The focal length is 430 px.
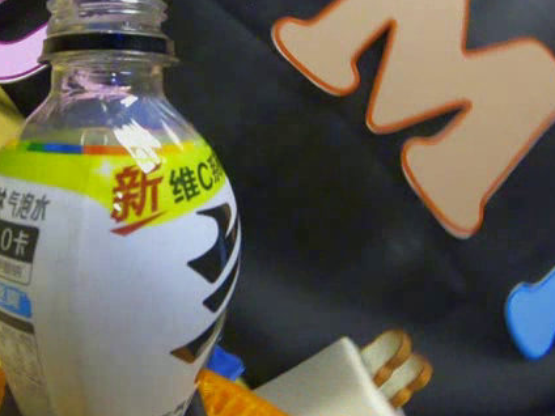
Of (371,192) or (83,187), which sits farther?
(371,192)

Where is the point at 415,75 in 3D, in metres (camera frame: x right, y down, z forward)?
(0.215, -0.203, 0.567)

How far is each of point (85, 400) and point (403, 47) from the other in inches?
24.22

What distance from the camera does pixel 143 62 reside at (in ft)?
0.28

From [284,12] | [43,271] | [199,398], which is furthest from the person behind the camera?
[284,12]

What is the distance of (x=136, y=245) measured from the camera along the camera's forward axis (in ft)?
0.24

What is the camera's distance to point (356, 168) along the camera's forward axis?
23.50 inches

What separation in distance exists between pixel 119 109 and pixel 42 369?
0.217ft

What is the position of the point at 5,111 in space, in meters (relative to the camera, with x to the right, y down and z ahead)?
(-0.396, -0.167, 0.517)

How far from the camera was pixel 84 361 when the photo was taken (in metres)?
0.07

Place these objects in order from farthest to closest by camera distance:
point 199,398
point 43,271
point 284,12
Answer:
point 284,12 > point 199,398 > point 43,271

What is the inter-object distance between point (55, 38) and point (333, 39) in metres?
0.55

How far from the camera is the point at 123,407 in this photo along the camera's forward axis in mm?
82

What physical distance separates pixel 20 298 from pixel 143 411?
0.04 meters

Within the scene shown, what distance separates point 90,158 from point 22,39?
67.5 centimetres

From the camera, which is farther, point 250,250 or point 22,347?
point 250,250

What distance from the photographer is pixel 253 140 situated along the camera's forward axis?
1.967 ft

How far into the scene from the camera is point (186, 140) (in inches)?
3.41

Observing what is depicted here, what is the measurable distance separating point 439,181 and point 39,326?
60.5 centimetres

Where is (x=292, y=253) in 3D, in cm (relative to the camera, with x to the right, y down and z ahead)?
(2.4, 7.4, 62.2)

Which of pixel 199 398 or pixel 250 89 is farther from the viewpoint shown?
pixel 250 89

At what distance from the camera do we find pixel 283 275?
62.6cm

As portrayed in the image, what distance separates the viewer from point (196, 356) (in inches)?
3.62
